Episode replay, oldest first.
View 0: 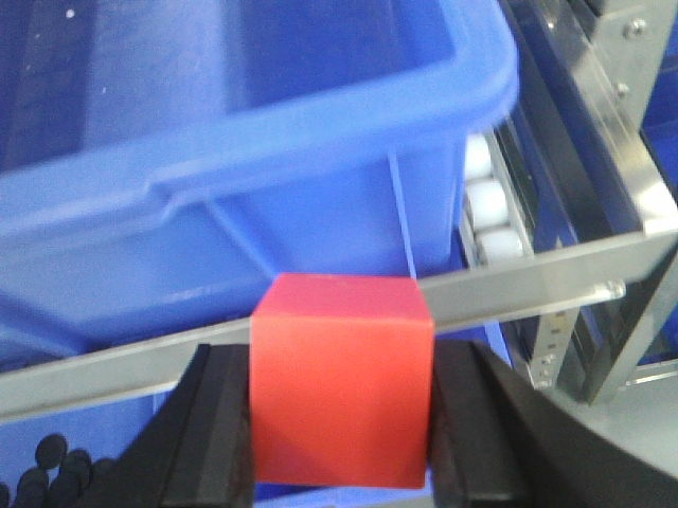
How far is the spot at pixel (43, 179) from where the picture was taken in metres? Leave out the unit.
0.168

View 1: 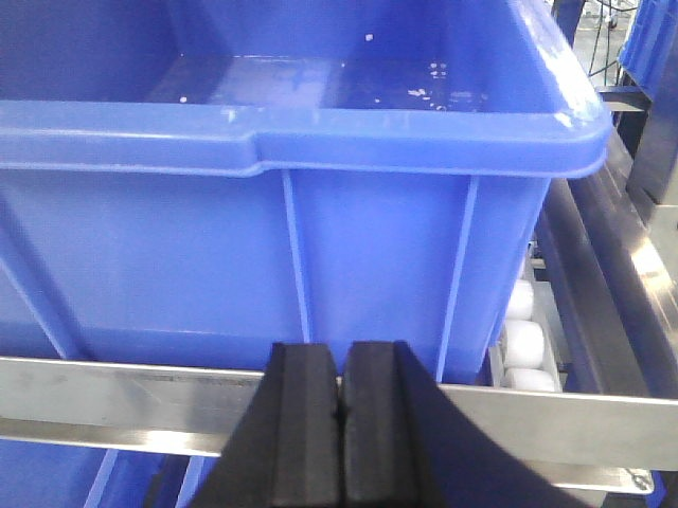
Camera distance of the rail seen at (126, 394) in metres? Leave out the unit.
0.294

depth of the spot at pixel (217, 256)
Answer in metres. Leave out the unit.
0.228

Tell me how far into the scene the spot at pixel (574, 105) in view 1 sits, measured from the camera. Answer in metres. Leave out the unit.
0.179

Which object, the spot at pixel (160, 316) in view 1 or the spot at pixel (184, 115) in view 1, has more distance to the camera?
spot at pixel (160, 316) in view 1

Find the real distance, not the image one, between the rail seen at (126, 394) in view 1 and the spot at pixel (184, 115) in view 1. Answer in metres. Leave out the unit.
0.185

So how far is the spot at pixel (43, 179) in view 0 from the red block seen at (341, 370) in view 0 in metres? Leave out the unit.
0.126

